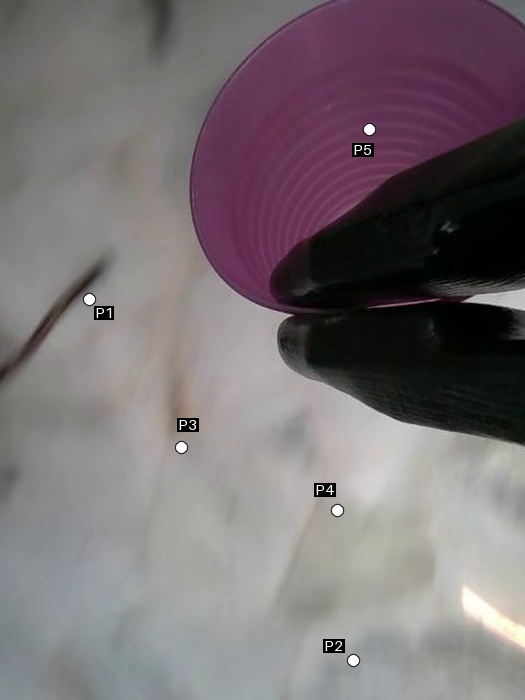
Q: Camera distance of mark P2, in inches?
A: 38.5 inches
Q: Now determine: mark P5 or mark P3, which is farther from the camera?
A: mark P3
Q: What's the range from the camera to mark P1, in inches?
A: 33.7 inches
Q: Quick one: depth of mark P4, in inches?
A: 33.7 inches
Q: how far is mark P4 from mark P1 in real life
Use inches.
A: 25.0 inches
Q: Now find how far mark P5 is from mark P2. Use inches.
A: 45.7 inches
